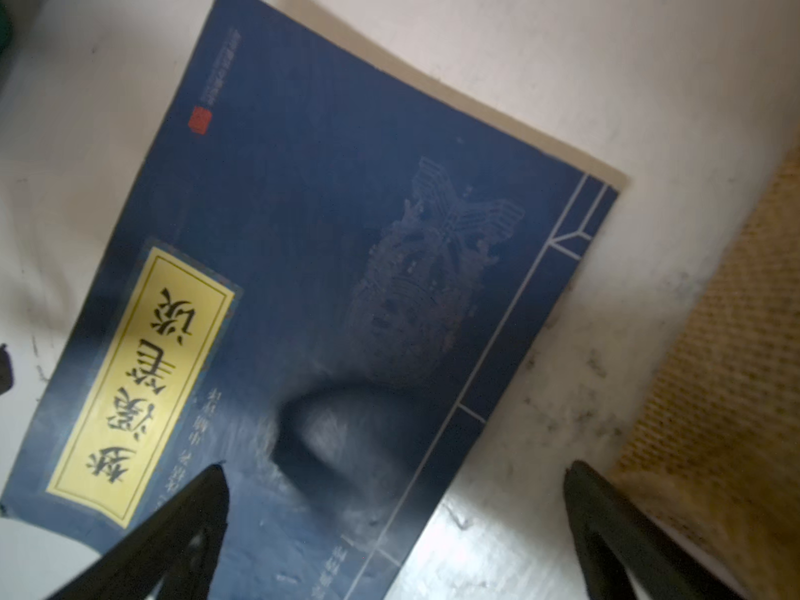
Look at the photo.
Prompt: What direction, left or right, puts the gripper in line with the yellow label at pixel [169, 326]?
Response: left

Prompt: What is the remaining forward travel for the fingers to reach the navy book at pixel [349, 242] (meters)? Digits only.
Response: 0.038

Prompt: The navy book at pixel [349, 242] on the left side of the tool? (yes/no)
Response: Yes

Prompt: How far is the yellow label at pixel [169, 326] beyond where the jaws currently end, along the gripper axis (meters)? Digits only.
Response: 0.034

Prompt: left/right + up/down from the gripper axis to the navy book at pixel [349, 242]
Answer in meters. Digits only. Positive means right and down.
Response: -0.013, -0.054

